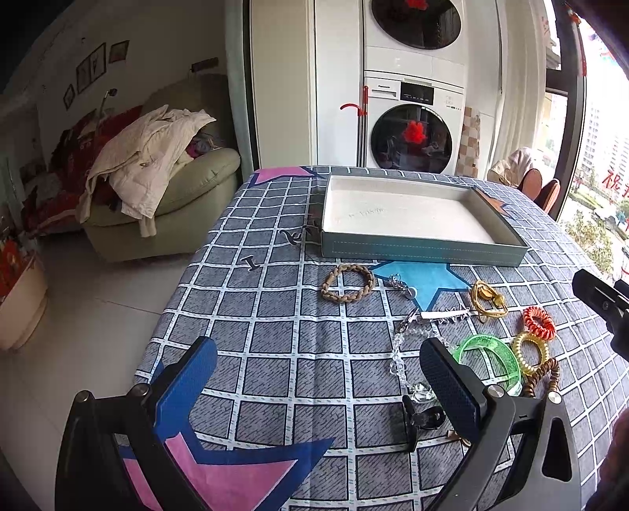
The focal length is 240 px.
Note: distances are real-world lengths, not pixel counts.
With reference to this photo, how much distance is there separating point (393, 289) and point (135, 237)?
1.163m

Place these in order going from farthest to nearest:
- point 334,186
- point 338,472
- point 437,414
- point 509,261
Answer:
point 334,186 > point 509,261 > point 437,414 > point 338,472

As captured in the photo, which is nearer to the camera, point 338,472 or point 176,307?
point 338,472

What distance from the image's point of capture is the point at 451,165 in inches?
48.29

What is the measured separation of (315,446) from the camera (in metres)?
0.133

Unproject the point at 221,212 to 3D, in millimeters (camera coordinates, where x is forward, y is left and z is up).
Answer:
(963, 411, 244)

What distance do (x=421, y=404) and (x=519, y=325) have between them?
0.155 meters

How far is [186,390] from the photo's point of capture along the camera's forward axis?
0.073m

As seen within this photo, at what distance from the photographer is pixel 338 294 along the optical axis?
0.795 ft

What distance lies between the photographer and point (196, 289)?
9.92 inches

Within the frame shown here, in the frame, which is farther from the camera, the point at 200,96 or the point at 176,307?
the point at 200,96

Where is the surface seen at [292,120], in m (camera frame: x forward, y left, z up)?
(0.953, 0.113, 0.675)

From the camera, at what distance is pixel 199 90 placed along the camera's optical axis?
3.475ft

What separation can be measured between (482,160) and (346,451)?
1773 mm

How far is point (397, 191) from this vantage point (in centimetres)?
42.5

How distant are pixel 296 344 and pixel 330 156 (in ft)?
4.518

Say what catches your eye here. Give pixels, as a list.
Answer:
- crystal strand (396, 354)

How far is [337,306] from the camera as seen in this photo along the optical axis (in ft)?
0.752
